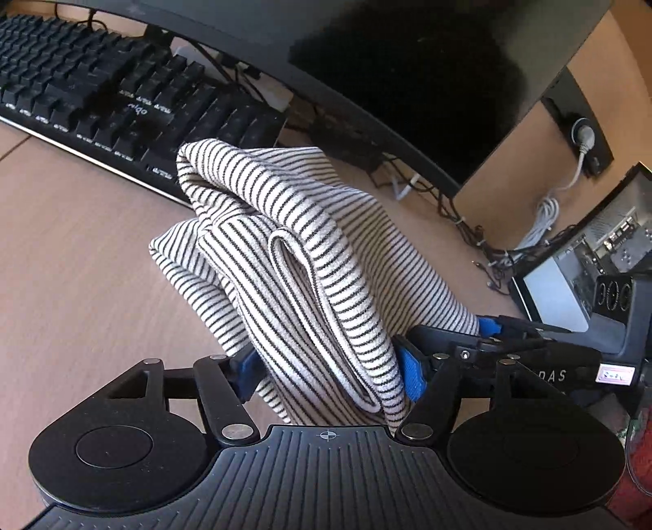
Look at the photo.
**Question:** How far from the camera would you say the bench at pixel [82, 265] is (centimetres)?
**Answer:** 12.6

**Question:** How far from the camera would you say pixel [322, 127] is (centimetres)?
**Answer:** 36.9

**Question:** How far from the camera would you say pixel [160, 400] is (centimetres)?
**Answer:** 7.2

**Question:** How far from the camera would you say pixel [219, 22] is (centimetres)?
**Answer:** 17.1

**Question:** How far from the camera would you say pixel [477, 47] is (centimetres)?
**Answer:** 18.3

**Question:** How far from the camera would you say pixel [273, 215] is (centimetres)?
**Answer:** 11.2

